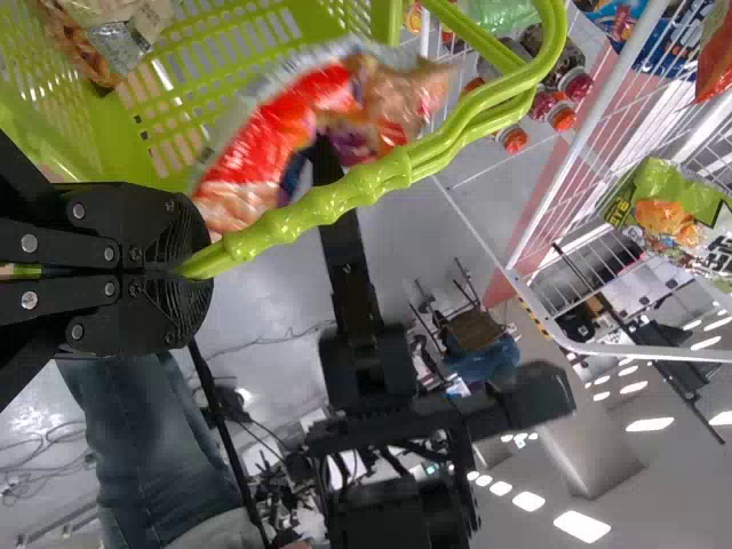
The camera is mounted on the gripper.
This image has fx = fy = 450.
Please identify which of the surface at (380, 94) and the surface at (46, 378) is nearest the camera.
surface at (380, 94)
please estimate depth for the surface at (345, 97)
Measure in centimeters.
22.7
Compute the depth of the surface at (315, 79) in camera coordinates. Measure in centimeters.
22.1
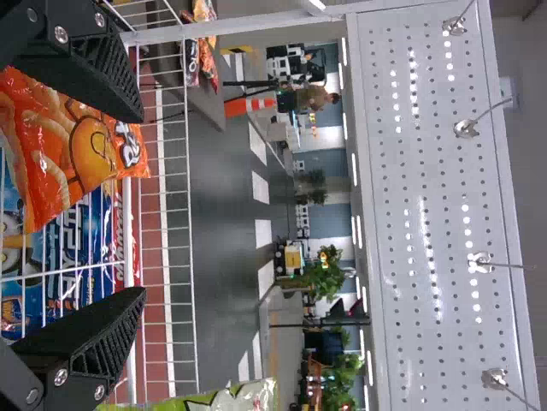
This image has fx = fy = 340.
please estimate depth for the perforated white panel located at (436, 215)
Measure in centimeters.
44.6
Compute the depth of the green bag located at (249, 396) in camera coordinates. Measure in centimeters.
44.5
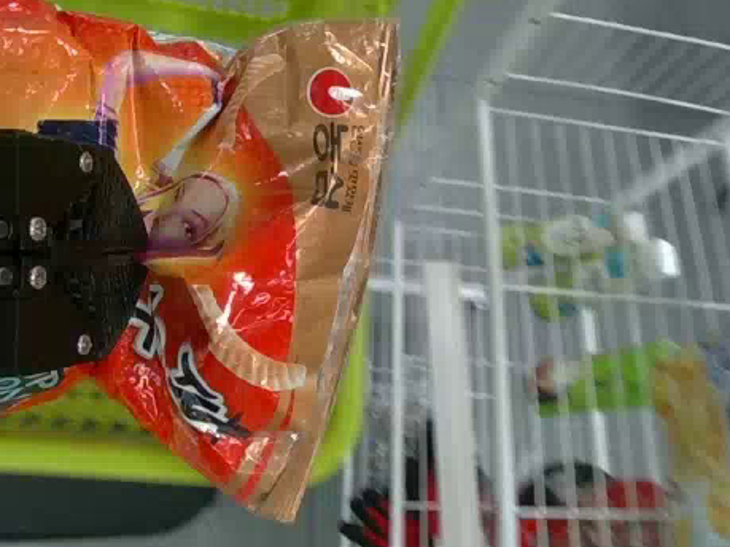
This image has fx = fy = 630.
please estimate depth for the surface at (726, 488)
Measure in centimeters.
41.1
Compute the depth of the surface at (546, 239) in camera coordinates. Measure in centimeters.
72.9
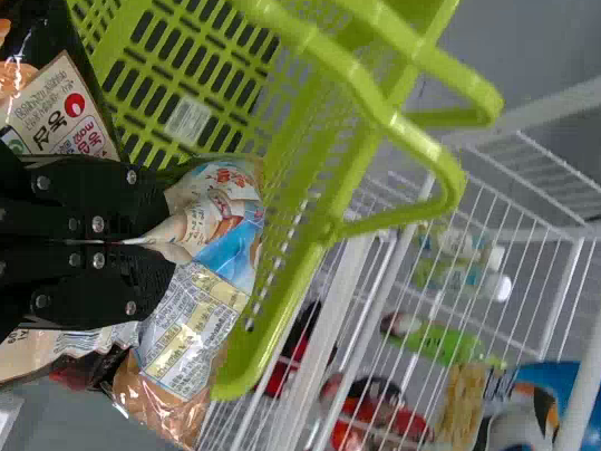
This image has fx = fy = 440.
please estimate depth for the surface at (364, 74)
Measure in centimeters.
14.9
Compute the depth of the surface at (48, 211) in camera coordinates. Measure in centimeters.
11.3
